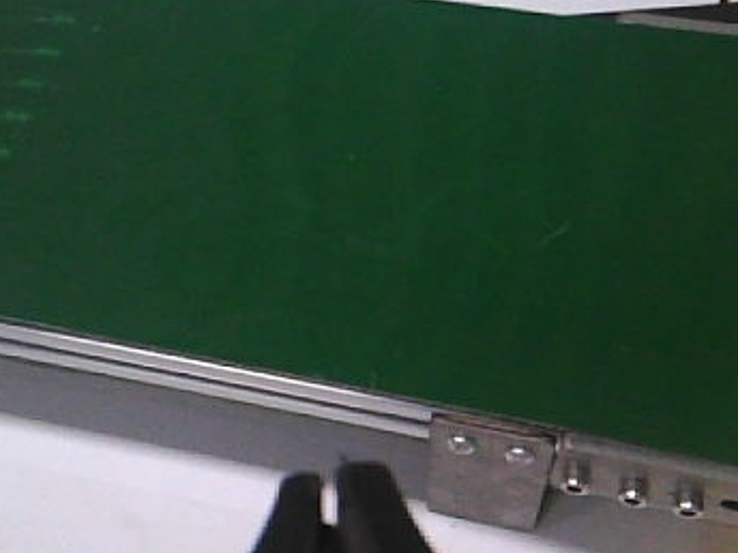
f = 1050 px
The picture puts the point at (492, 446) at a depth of 28 cm.
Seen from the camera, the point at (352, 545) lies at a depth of 9 cm.
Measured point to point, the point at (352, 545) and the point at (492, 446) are 19 cm apart.
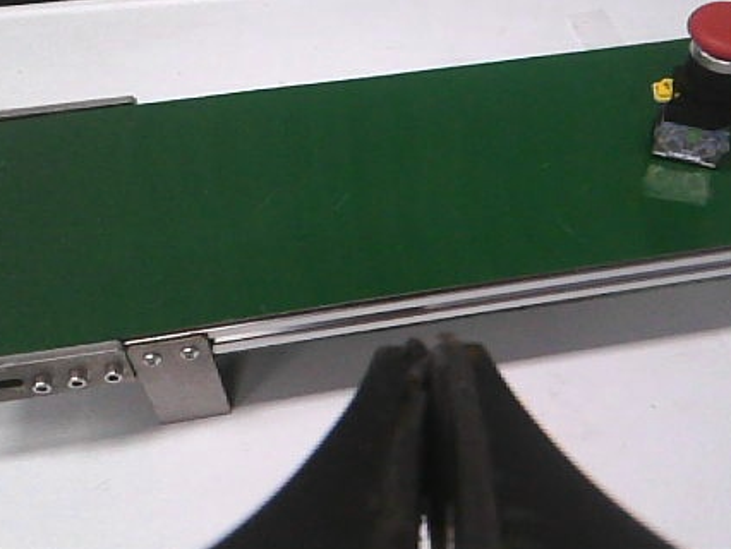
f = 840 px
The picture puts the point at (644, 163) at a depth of 41 cm.
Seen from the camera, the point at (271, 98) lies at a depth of 45 cm.
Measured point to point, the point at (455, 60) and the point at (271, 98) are 17 cm apart.
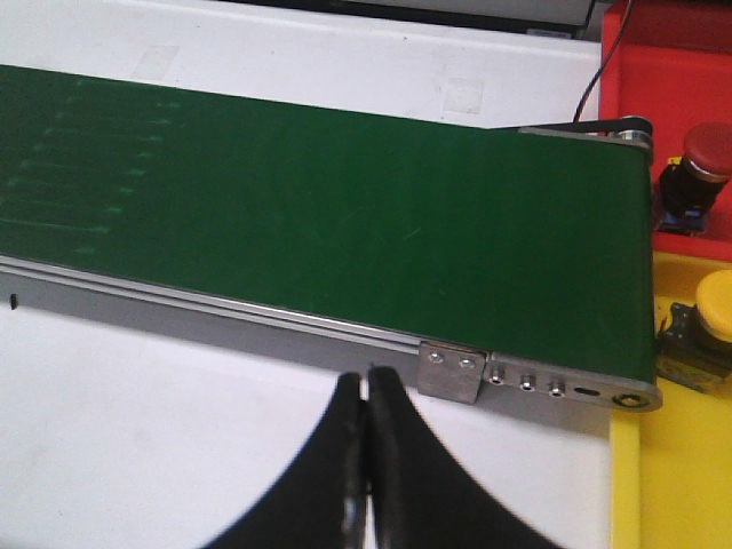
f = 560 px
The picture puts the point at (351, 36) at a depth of 52 cm.
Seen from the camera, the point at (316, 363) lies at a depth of 35 cm.
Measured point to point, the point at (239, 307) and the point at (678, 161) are 29 cm apart.
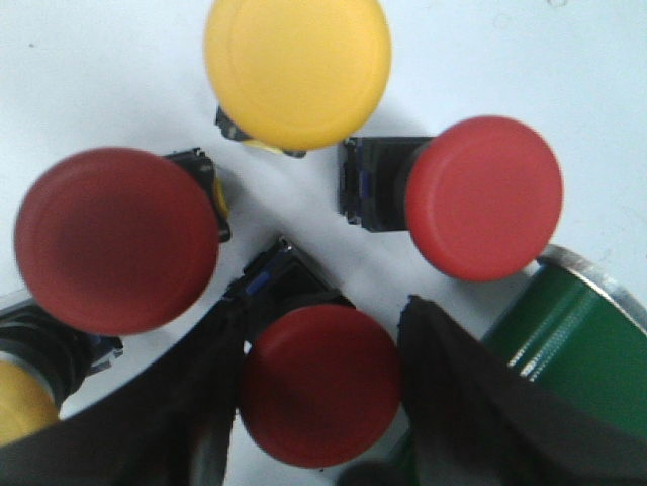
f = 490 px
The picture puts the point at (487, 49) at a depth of 19 cm.
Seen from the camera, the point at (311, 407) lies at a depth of 11 cm.
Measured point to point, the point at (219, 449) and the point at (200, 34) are 13 cm apart.
